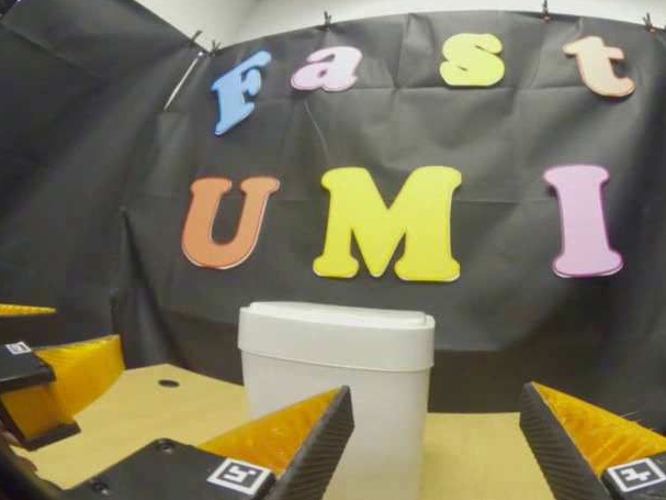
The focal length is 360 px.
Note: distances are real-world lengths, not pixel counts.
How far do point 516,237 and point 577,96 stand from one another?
0.485 meters

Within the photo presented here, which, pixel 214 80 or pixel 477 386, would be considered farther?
pixel 214 80

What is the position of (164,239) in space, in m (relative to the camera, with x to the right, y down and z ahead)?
(-0.561, -0.034, 1.045)

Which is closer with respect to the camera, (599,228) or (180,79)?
(599,228)

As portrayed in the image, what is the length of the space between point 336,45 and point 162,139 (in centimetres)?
73.0

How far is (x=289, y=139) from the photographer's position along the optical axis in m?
0.987

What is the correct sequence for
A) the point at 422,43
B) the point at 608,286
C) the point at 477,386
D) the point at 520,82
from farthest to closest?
the point at 422,43 → the point at 520,82 → the point at 477,386 → the point at 608,286

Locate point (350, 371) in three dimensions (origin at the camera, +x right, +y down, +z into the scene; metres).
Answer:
(0.011, 0.131, 0.318)

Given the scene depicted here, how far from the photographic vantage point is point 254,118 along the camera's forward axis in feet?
3.470

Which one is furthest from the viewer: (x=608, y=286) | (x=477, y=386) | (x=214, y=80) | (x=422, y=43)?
(x=214, y=80)

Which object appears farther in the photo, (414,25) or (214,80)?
(214,80)

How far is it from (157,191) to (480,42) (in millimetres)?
1179

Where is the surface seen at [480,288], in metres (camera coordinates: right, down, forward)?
(0.316, 0.098, 0.712)

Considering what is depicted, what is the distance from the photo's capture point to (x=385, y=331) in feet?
1.038

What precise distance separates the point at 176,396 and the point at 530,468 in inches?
30.09

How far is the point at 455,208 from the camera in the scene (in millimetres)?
770

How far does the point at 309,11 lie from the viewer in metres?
1.634

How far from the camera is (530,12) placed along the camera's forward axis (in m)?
0.772

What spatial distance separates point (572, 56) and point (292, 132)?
871 millimetres

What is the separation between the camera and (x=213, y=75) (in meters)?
1.208

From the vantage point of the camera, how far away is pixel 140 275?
3.404 feet

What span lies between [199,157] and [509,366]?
3.757ft

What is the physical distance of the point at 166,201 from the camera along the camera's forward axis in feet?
3.530
